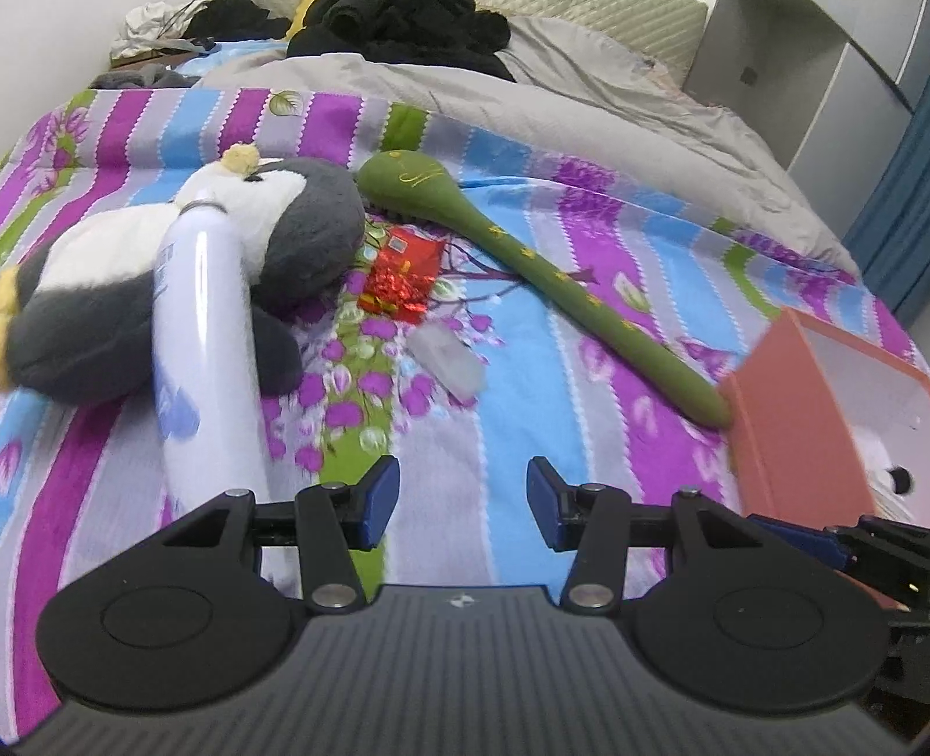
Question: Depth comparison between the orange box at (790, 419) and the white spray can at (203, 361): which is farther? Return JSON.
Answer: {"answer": "orange box"}

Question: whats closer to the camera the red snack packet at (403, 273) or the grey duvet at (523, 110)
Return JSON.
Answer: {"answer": "red snack packet"}

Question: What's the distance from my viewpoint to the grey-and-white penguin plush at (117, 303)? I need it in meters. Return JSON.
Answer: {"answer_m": 0.188}

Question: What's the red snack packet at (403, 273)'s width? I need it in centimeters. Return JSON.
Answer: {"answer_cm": 5.6}

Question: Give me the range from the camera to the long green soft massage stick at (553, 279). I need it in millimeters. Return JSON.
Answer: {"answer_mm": 378}

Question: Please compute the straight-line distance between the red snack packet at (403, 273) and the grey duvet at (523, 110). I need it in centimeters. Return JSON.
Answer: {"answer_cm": 31.9}

